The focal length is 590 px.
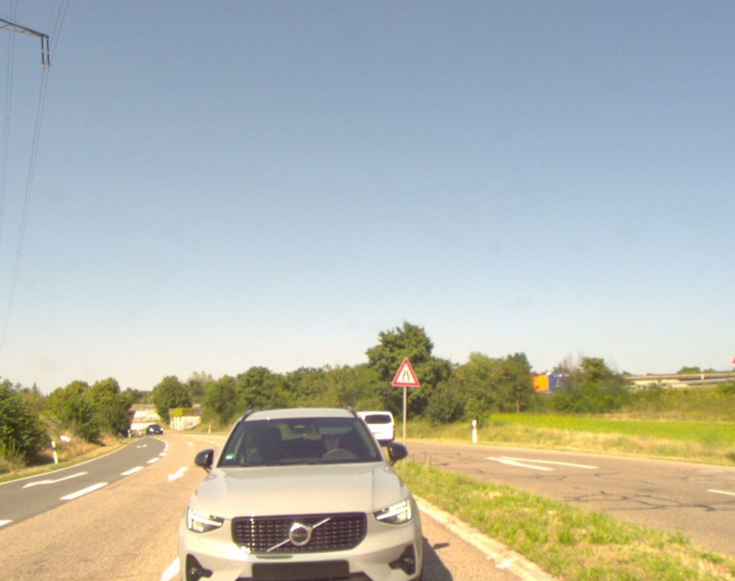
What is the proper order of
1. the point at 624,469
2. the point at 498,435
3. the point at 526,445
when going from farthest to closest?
the point at 498,435, the point at 526,445, the point at 624,469

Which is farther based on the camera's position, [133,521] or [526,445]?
[526,445]

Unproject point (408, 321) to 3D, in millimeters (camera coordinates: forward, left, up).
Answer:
(48992, -3210, -2744)

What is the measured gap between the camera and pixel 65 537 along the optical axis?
8.07m

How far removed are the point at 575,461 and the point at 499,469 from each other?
344 cm

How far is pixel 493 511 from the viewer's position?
8101mm

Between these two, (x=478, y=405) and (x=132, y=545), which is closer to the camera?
(x=132, y=545)

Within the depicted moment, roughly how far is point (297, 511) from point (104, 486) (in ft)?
43.3

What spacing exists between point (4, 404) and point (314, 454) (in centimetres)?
2388

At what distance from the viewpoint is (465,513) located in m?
8.31

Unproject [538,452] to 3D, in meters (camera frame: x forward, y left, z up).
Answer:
(22.09, -6.51, -6.18)

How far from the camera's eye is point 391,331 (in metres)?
48.5

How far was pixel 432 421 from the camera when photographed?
4274 centimetres

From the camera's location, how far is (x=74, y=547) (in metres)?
7.32

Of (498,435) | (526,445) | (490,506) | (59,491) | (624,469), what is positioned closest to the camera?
(490,506)

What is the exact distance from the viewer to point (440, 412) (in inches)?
1629

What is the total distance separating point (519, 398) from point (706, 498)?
205 ft

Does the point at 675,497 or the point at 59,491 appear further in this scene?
the point at 59,491

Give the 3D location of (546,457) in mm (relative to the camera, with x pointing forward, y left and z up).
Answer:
(20063, -6196, -5772)

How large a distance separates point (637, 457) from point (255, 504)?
1801 centimetres

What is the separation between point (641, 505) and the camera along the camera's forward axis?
31.2 feet

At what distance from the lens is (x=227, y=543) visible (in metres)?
3.61

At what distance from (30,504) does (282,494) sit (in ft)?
34.4
